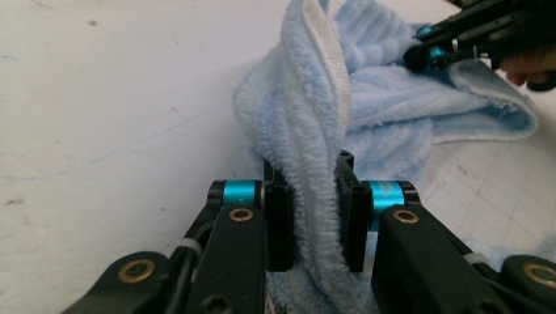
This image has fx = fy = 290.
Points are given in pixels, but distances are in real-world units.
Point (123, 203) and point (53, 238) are three centimetres apart.
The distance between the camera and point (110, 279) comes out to five centimetres.
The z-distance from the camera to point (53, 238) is eleven centimetres.
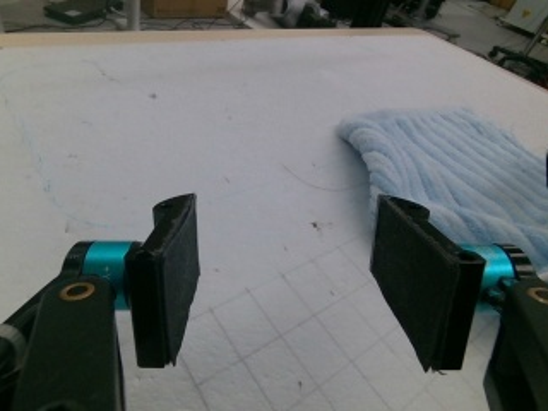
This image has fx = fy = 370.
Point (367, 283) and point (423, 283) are eleven centimetres apart.
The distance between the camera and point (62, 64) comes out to twenty-seven centimetres.
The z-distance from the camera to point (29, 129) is twenty-one centimetres.
